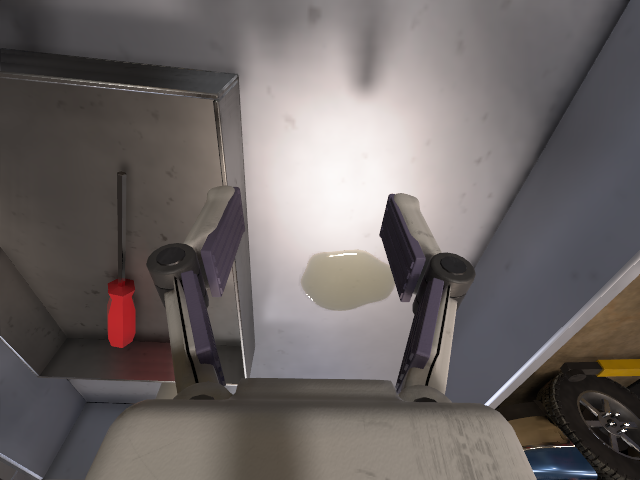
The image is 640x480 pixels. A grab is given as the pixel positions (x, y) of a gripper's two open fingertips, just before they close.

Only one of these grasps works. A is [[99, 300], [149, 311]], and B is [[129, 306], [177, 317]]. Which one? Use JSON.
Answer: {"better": "A", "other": "finger_hits_object"}

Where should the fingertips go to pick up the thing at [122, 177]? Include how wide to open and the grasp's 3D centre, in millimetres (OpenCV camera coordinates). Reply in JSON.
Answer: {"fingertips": [[109, 267], [141, 274]], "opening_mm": 27, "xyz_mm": [-180, 28, 279]}

